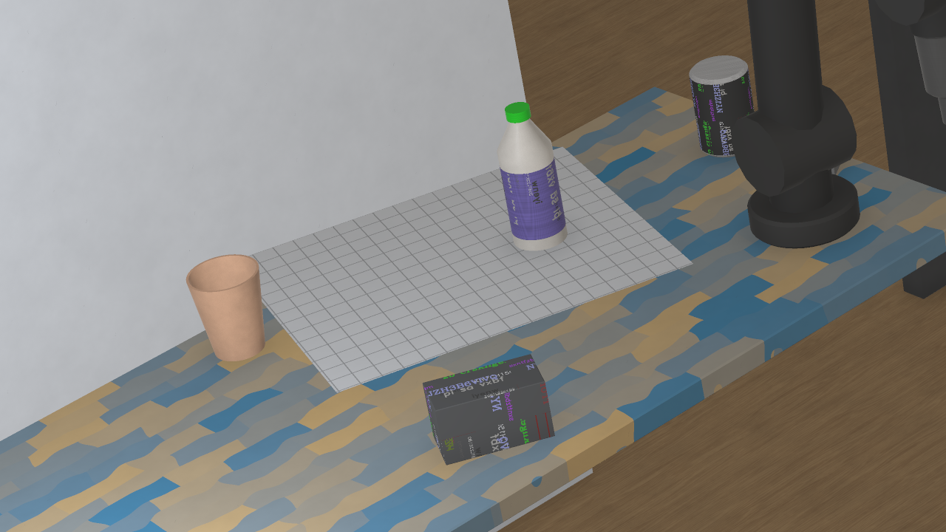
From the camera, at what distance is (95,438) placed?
3.846 metres

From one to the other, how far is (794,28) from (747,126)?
14.9cm

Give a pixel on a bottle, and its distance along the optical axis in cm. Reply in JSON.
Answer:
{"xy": [531, 182], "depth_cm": 401.2}

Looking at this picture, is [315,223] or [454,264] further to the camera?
[315,223]

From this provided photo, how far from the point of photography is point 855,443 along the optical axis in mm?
4922

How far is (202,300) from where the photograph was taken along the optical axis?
390.3cm

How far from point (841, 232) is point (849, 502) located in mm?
925

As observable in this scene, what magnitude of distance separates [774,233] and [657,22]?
7.802 ft

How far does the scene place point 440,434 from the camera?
3648 mm

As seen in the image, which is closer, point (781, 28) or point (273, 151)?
point (781, 28)

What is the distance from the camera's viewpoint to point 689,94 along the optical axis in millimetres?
6007

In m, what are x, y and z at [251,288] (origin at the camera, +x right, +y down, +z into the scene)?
(-0.259, 0.026, 3.906)

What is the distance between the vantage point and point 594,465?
366.8 centimetres

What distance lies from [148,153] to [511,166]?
539 mm

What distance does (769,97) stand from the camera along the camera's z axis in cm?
388.9

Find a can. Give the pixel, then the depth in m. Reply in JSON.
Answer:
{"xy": [720, 101], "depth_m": 4.143}

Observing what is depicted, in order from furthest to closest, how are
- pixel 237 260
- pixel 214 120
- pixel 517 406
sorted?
pixel 214 120 → pixel 237 260 → pixel 517 406

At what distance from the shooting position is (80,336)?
4295 mm

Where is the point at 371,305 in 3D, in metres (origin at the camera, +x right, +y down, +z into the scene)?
(-0.122, 0.048, 4.009)
